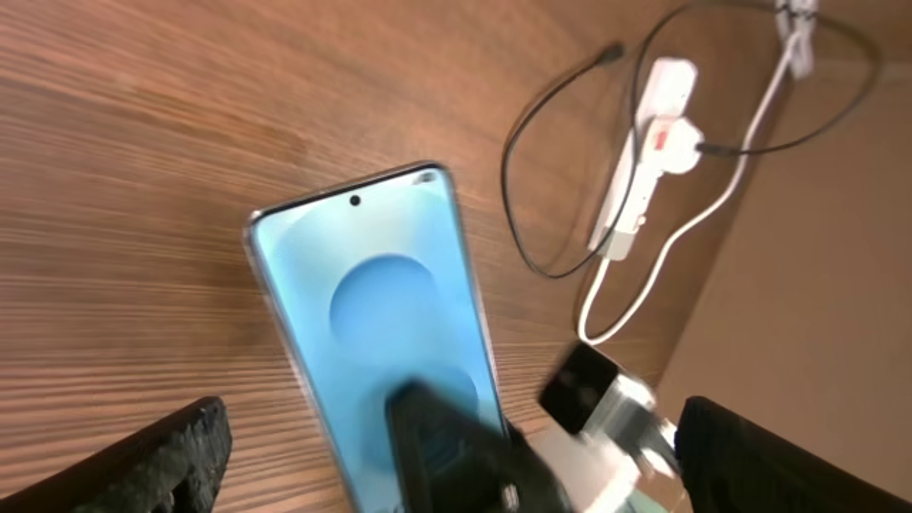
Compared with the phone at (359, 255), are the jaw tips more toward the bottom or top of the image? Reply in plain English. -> The jaw tips are closer to the bottom edge than the phone at (359, 255).
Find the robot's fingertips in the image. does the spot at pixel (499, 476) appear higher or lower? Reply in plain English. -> The spot at pixel (499, 476) is lower in the image.
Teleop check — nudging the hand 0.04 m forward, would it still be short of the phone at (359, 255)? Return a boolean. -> True
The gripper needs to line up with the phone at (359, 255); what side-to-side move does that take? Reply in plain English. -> The TCP must translate sideways to align with the phone at (359, 255), by 0.032 m left.
